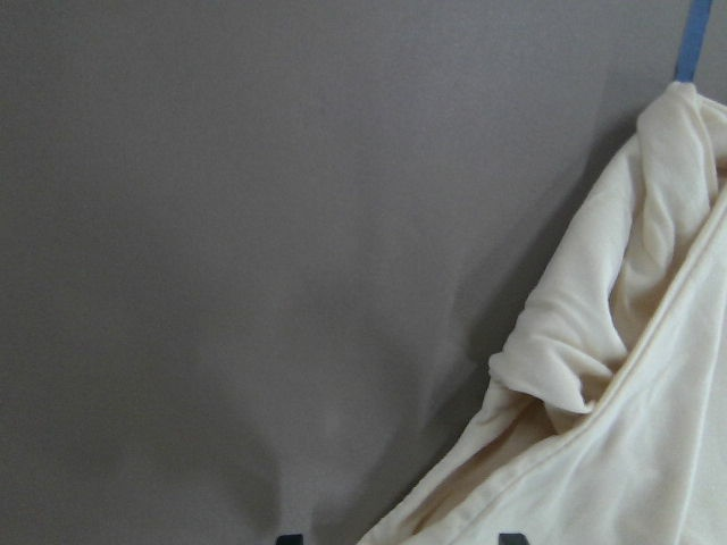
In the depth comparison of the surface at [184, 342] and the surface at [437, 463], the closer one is the surface at [184, 342].
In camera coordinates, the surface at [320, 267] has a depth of 166 millimeters.
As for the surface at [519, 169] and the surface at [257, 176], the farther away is the surface at [519, 169].
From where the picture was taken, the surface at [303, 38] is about 162 millimeters away.
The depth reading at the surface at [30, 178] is 142 millimeters.
